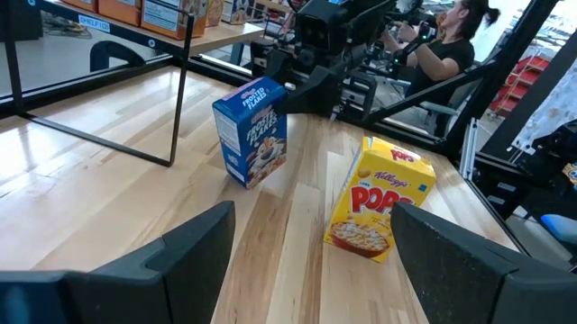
(1) Let me know if the blue cereal box located at (251, 127) or the orange box located at (129, 13) is nearer to the fingertips.
Solution: The blue cereal box.
